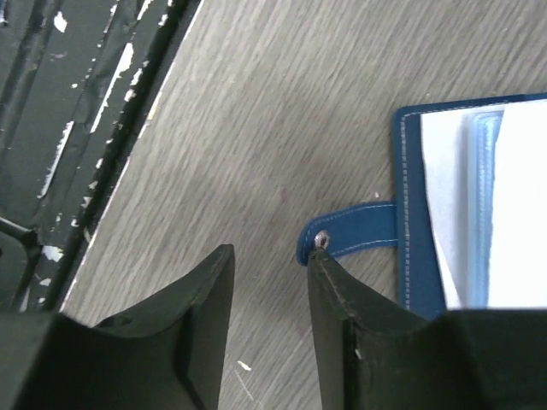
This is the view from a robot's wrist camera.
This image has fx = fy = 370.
- Work out how far the black mounting plate seen at (46, 102) is from the camera's viewpoint. Roughly is fine. Spell it out.
- sixteen centimetres
- depth of point (238, 187)
Roughly is fine. Spell it out.
- seventeen centimetres
- camera to point (88, 279) distance pls
Roughly is fine. Spell it out.
- eighteen centimetres
- Please report the distance between the lens and point (108, 103). Roughly is fine. Spell it out.
- sixteen centimetres
- Tell me the distance from the camera to point (398, 259). Roughly is fine. Spell it out.
- seventeen centimetres
- Q: distance between the black mounting plate seen at (46, 102) and point (243, 214)? Roughly is fine. Spell it out.
- ten centimetres
